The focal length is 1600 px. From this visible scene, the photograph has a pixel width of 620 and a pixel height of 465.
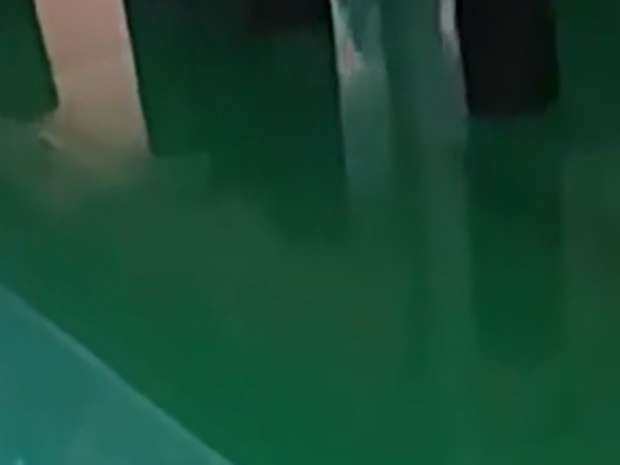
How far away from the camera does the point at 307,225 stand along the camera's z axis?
53.87 inches

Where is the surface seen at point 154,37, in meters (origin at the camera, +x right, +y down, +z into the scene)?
(-0.124, -0.156, 1.296)

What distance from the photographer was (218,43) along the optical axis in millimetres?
1218

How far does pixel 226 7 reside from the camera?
3.930 feet

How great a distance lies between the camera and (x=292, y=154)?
4.216ft

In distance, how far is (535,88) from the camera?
92.0 cm

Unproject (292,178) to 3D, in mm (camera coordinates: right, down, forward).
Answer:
(-14, -45, 1313)

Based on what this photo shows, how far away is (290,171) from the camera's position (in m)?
1.306

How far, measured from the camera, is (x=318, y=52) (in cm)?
116.9

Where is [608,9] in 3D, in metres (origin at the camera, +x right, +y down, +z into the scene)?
(0.211, -0.158, 1.113)

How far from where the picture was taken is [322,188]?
130.9 cm

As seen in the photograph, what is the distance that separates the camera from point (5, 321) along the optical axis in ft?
2.654
